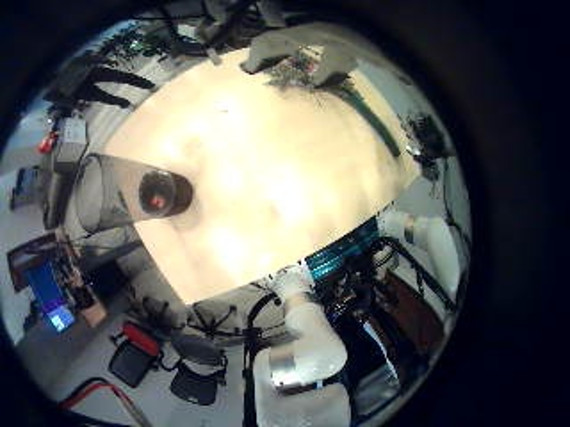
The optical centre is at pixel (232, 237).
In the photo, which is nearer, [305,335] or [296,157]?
[305,335]

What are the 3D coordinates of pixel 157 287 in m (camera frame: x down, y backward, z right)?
(0.624, -1.445, -0.916)

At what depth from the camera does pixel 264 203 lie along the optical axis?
1.099ft

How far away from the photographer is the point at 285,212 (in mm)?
332

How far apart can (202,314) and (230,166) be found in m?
1.631

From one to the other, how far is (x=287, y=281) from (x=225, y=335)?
4.615ft

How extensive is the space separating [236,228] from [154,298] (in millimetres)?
1758

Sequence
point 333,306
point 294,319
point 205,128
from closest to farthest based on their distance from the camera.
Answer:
point 294,319
point 205,128
point 333,306

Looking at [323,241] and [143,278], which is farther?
[143,278]

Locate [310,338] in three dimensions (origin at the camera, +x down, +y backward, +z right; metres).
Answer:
(0.183, -0.177, 0.140)

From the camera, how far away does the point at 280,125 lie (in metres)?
0.274

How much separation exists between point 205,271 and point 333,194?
440 millimetres

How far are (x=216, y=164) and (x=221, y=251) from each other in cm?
24.4

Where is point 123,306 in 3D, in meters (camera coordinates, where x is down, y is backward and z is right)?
(1.120, -1.578, -1.724)

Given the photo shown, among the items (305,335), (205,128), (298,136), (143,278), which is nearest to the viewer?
(305,335)

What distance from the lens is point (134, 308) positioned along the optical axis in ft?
5.338

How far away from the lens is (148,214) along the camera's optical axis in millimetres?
227

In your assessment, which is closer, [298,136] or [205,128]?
[298,136]

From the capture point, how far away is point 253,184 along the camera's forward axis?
327mm

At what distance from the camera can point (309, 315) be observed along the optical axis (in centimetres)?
22.7

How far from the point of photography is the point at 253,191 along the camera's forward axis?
13.04 inches

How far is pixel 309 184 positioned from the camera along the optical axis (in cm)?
30.4

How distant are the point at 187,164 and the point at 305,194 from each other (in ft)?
1.084
